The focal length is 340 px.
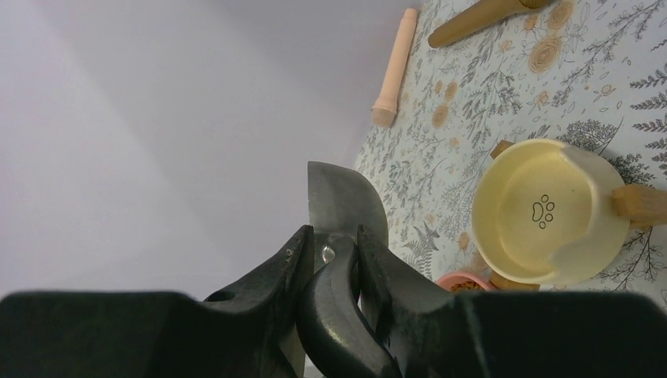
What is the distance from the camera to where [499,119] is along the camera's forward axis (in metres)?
0.419

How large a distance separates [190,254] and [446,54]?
2.666 feet

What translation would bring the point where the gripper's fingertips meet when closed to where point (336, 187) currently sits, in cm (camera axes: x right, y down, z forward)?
(0.1, -2.1, 2.1)

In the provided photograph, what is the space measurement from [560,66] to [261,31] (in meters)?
0.518

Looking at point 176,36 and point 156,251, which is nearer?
point 176,36

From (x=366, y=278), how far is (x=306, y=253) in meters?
0.026

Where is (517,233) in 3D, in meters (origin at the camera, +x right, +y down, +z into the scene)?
(0.177, 0.040, 0.331)

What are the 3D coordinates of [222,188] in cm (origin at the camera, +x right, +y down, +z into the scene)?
(-28.2, -1.1, 84.4)

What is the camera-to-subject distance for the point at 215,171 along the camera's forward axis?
81.3 centimetres

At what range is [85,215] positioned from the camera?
0.815 meters

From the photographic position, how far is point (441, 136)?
526 mm

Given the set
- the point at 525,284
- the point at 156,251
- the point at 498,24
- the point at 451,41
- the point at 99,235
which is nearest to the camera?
the point at 525,284

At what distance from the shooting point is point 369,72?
740mm

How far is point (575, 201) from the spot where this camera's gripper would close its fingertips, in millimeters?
243

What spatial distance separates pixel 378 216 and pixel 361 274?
0.177ft

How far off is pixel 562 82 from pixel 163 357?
420mm

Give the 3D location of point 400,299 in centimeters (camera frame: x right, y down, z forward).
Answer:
(1.4, 2.3, 7.3)

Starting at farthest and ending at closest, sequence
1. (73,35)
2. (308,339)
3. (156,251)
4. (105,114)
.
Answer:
(156,251), (105,114), (73,35), (308,339)

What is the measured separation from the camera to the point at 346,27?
0.679 metres

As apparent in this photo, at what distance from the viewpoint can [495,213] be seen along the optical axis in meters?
0.358

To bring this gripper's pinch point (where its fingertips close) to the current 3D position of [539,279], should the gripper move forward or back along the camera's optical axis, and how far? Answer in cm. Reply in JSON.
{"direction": "forward", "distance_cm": 12.3}

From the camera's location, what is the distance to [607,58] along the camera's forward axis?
1.010 feet

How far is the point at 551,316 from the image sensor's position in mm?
32

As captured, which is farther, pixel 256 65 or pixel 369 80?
pixel 369 80

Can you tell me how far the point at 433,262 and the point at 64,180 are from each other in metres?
0.807

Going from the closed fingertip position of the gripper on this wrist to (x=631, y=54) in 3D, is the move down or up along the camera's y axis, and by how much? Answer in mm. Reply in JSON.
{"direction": "up", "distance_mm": 137}

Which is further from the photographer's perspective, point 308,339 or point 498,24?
point 498,24
